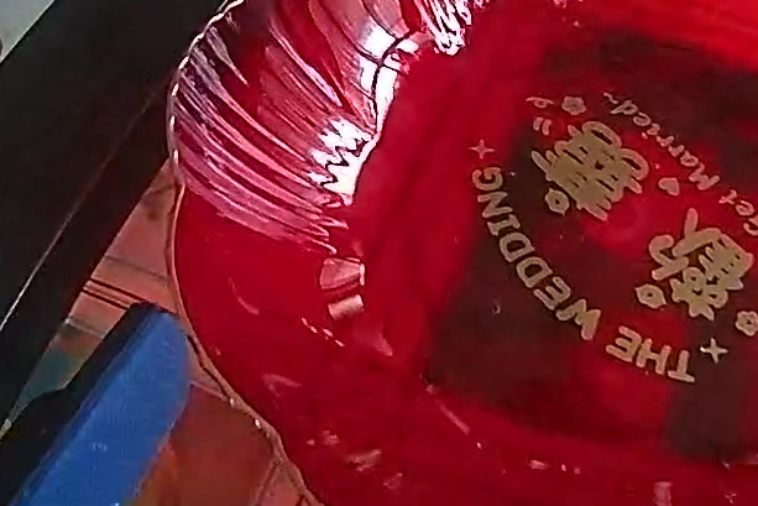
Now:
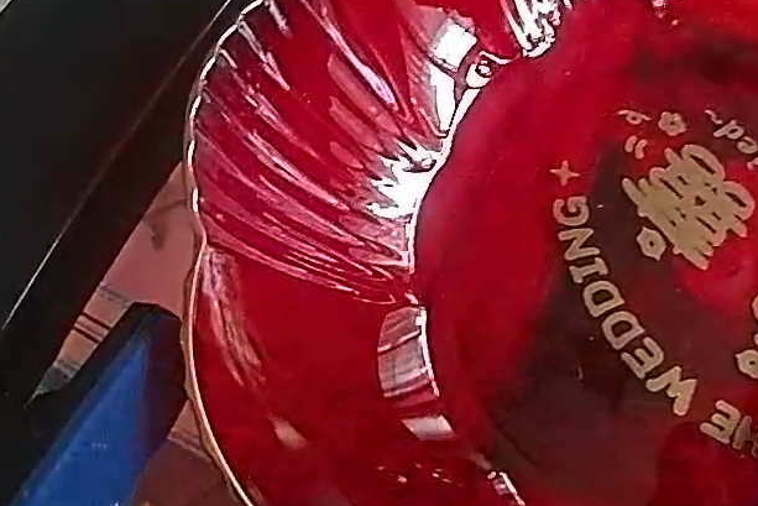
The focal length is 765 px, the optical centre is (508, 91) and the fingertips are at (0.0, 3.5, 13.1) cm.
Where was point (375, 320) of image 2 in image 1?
[322, 269]
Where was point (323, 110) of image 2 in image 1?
[272, 101]
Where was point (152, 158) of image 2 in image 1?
[126, 184]
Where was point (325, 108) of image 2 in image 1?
[274, 99]
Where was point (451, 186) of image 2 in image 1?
[383, 161]
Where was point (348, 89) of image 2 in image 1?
[293, 84]
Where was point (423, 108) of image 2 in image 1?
[356, 98]
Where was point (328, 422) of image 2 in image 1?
[288, 351]
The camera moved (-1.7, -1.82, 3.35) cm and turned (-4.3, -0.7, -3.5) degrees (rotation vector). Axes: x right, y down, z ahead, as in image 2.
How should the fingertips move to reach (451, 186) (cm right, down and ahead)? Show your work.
Same point in image 1: (383, 161)
Lens distortion: small
Without the rotation = (383, 161) rotated by (4.3, 0.7, 3.5) degrees = (391, 96)
Parallax in y = 96 - 186 = -90 px
Pixels from centre = 96 - 91 = 5 px
Depth = (focal length × move down - pixels from centre × move ahead) / parallax = (765 × (-1.82) - 5 × 3.35) / (-90) = (-1392.3 - 16.75) / (-90) = -1409.05 / (-90) = 15.7 cm
Right of the camera = (x - centre x) × depth / focal length = (451 - 508) × 15.7 / 765 = -1.2 cm
Down from the camera = (y - centre y) × depth / focal length = (186 - 91) × 15.7 / 765 = 1.9 cm
Offset = (right, down, depth) - fingertips = (-1.2, 1.9, 15.7) - (0.0, 3.5, 13.1) = (-1.2, -1.6, 2.6) cm
Between the fingers? no
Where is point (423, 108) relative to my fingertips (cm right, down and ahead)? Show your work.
Same point in image 1: (356, 98)
Lens distortion: small
Without the rotation = (356, 98) rotated by (4.3, 0.7, 3.5) degrees = (367, 32)
Parallax in y = 32 - 108 = -76 px
Pixels from centre = 32 - 91 = -59 px
Depth = (focal length × move down - pixels from centre × move ahead) / parallax = (765 × (-1.82) - (-59) × 3.35) / (-76) = (-1392.3 - (-197.65)) / (-76) = -1194.65 / (-76) = 15.7 cm
Right of the camera = (x - centre x) × depth / focal length = (423 - 508) × 15.7 / 765 = -1.7 cm
Down from the camera = (y - centre y) × depth / focal length = (108 - 91) × 15.7 / 765 = 0.3 cm
Offset = (right, down, depth) - fingertips = (-1.7, 0.3, 15.7) - (0.0, 3.5, 13.1) = (-1.7, -3.2, 2.6) cm
Between the fingers? no
